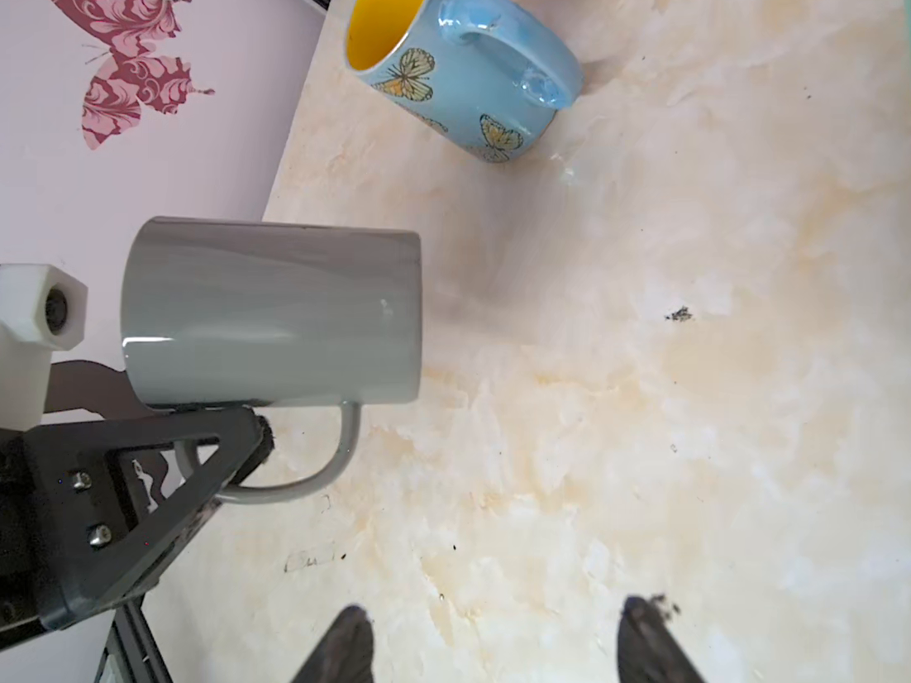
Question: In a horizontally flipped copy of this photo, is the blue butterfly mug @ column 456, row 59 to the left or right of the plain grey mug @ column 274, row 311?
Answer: left

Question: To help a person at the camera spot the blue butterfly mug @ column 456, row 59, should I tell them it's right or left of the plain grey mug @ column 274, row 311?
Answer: right

